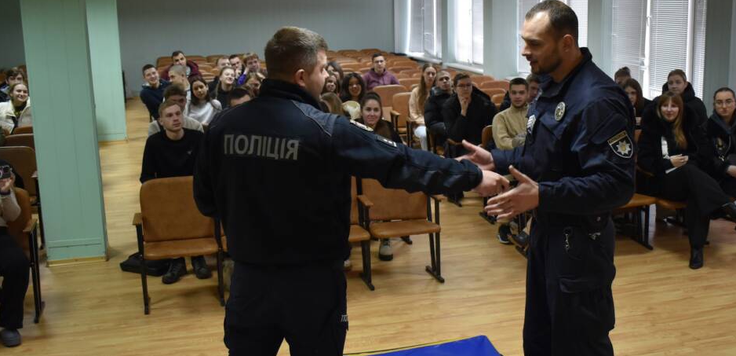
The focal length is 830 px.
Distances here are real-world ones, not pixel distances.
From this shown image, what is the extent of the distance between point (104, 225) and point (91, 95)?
946 mm

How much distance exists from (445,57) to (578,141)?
42.4 feet

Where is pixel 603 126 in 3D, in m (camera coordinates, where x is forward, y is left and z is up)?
(2.78, -0.80, 0.18)

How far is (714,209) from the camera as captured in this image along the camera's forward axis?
18.7 feet

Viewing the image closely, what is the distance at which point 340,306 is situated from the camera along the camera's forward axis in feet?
8.64

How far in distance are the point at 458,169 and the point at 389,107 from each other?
795 cm

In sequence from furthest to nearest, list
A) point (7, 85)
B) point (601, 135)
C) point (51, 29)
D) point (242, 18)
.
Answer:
point (242, 18) > point (7, 85) > point (51, 29) > point (601, 135)

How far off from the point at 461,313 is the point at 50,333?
2.39 metres

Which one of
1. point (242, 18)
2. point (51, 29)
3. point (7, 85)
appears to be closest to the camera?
point (51, 29)

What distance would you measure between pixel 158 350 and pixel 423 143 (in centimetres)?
461

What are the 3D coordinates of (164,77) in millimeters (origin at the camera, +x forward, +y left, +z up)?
(11785, 2851, 1407)

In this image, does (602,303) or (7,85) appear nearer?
(602,303)

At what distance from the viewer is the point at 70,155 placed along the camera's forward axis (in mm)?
6035

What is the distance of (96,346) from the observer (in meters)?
4.64

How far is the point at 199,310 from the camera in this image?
5.14 m

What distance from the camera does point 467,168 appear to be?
8.68 feet

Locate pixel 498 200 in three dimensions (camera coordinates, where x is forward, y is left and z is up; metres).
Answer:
(2.64, -0.42, -0.07)

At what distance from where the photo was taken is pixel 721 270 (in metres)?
5.52

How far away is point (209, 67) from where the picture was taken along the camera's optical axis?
15671 millimetres

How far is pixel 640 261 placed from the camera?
5764mm

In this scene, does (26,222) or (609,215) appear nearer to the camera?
(609,215)

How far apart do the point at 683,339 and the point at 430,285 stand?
1665 millimetres

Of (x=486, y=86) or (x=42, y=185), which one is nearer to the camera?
(x=42, y=185)
